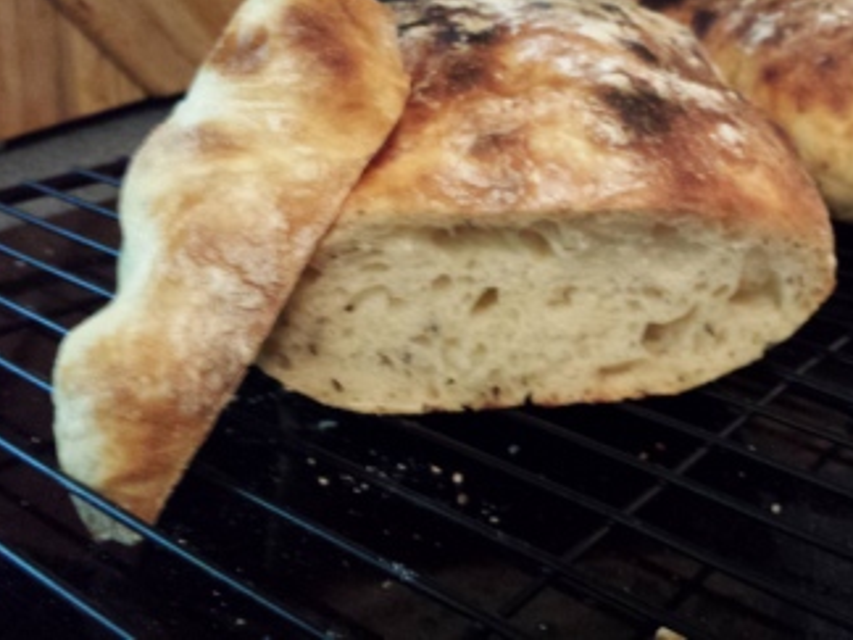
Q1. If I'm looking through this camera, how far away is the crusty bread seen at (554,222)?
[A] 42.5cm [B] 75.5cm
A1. A

